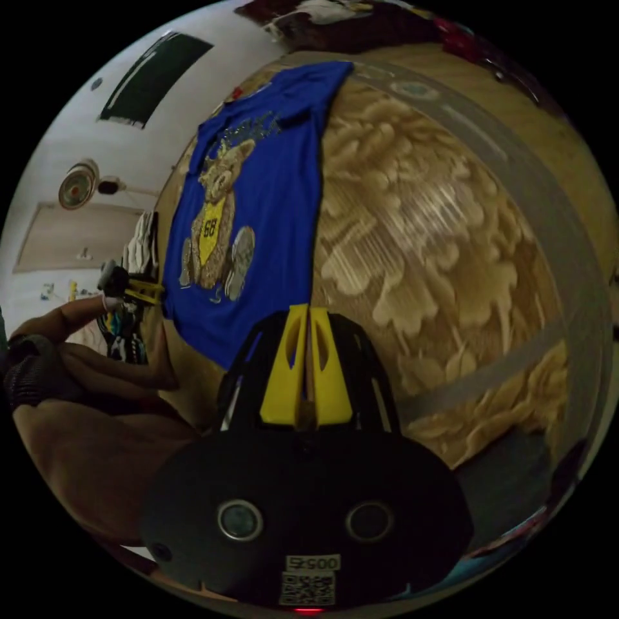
(1) Camera distance of pixel [354, 313]? [cm]
Solution: 18.7 centimetres
(2) Which is closer: pixel [180, 202], pixel [445, 404]?
Solution: pixel [445, 404]
(3) Which one is closer to the lens, pixel [278, 391] or pixel [444, 345], in this image?
Solution: pixel [278, 391]
(4) what depth is pixel [402, 403] at
[cm]
Solution: 16.7 centimetres
(5) I want to know how far pixel [371, 316] is from the camera. [cm]
Solution: 17.9 centimetres
